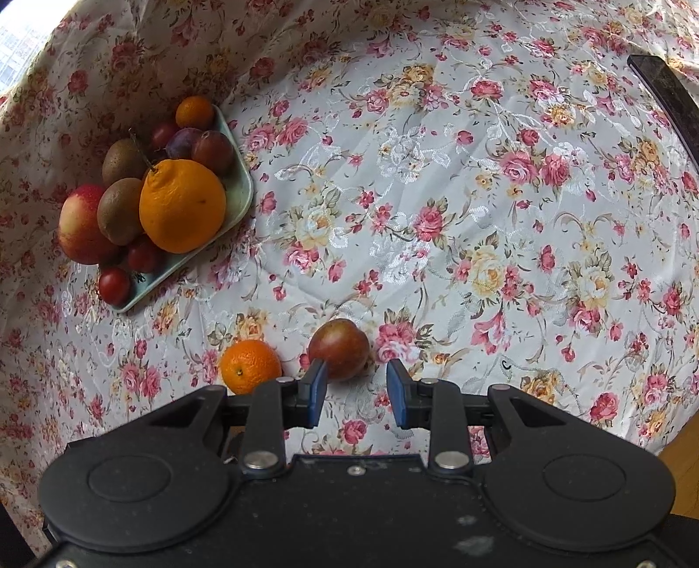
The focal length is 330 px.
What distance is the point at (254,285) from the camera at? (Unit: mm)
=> I'd say 223 millimeters.
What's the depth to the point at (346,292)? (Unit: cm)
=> It's roughly 21.1 centimeters from the lens.
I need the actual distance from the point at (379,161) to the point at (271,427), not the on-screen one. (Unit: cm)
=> 19.6 centimeters
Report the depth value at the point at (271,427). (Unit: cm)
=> Looks like 6.8 centimeters.
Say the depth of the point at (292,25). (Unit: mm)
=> That's 202 millimeters.
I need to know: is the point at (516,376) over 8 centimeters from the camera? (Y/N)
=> Y
